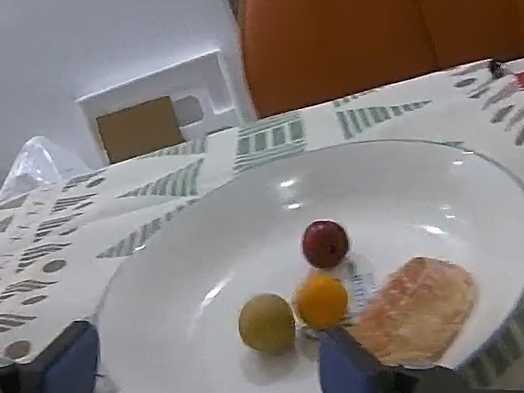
Ranked by vertical place in the image, with rank 1 nearest the top edge, which of the citrus segment or the red fruit at (325, 243) has the lower-numbered rank? the red fruit
Imagine a barrier running down the left edge of the frame. Which would be nearer to it sideways, the yellow-green fruit at (268, 321) or the citrus segment? the yellow-green fruit
Interpolating halfway from the red fruit at (325, 243) toward the citrus segment, is the new point to the left or right of where you started? right
